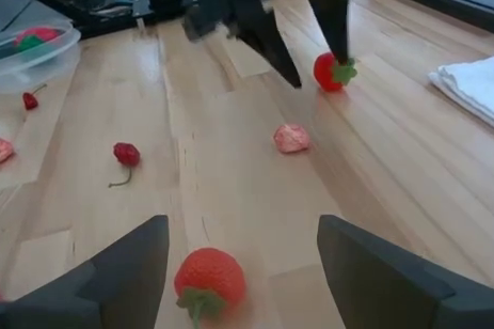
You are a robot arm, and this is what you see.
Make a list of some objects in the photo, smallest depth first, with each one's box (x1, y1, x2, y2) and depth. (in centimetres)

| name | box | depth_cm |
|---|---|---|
| pink flower bud | [273, 124, 310, 154] | 29.3 |
| red strawberry | [22, 93, 38, 110] | 46.3 |
| red strawberry | [14, 27, 59, 51] | 54.8 |

